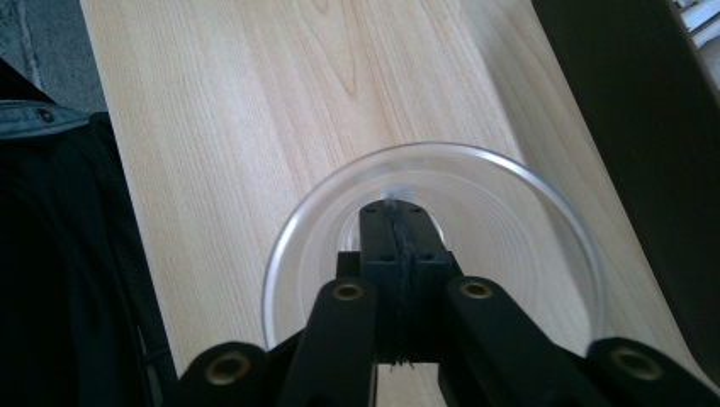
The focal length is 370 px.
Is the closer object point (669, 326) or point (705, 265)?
point (705, 265)

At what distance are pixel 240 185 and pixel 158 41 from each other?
0.304ft

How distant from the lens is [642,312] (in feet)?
0.525

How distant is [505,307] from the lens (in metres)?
0.067

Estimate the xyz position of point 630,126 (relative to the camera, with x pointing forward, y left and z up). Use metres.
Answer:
(0.144, -0.107, 0.030)

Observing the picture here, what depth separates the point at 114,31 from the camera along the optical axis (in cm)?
19.9

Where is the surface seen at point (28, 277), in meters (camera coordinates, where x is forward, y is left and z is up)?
(0.204, 0.185, -0.041)

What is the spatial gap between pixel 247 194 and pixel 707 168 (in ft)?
0.586

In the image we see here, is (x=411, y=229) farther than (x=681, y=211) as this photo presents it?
No

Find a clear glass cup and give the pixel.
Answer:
(292,233)

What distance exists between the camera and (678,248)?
0.466ft

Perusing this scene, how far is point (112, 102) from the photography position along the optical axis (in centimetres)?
19.4

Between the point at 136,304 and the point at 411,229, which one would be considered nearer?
the point at 411,229

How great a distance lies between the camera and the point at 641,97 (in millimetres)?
134

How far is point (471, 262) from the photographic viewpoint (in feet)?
0.533

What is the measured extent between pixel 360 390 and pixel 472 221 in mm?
128

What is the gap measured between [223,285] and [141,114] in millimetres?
100

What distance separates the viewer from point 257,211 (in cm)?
18.0
